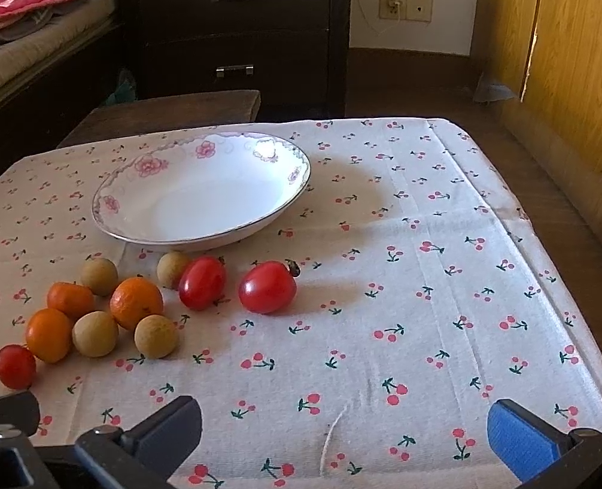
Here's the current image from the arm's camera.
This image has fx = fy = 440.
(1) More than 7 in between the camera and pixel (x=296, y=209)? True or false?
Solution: True
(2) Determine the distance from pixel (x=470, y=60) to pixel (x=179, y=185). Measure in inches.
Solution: The distance is about 50.8 in.
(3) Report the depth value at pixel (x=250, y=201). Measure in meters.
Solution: Roughly 0.380 m from the viewpoint.
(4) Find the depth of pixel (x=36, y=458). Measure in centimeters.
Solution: Its depth is about 6.7 cm.
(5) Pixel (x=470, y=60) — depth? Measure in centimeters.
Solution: Its depth is about 135.1 cm.
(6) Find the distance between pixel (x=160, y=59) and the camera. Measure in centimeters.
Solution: Close to 101.0 cm.
